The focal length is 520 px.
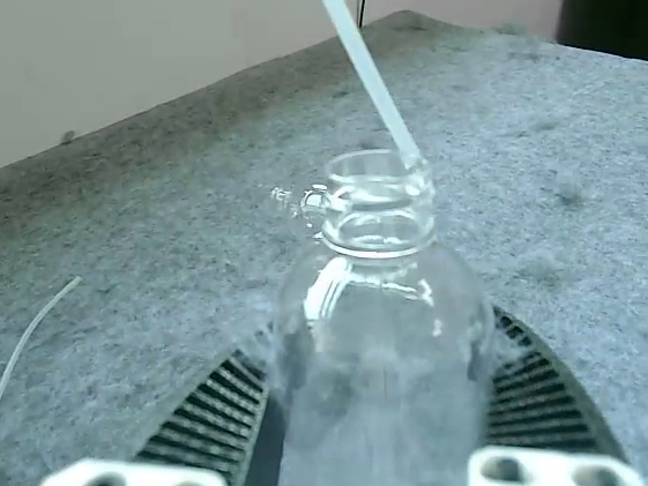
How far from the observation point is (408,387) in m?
0.090

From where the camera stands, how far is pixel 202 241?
13.53 inches

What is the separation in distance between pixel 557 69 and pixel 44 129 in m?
0.492

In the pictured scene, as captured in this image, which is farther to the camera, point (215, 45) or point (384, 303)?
point (215, 45)

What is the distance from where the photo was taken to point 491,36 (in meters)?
0.624

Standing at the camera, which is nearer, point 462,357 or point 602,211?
point 462,357

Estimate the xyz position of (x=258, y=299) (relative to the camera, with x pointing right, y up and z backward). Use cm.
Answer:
(-3.7, -3.2, -29.8)

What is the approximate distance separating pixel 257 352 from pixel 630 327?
0.232 meters

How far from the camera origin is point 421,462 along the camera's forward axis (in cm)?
9.0

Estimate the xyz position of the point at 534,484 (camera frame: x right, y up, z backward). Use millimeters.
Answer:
(28, -32, -69)

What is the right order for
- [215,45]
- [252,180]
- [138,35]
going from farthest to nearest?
[215,45], [138,35], [252,180]

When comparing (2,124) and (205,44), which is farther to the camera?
(205,44)

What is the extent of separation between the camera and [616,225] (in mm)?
328

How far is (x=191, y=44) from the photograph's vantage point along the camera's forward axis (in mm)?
519

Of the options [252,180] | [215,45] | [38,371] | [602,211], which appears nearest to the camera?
[38,371]

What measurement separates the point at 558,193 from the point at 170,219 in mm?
271

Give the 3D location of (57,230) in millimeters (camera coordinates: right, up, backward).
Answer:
(-184, 9, -365)

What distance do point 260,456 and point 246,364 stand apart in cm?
1.9

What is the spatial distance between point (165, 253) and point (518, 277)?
0.711 feet

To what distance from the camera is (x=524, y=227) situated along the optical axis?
333 mm

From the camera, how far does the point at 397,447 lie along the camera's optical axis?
0.302ft

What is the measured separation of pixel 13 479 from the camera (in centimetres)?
22.3

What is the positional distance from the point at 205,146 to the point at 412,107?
19.3cm
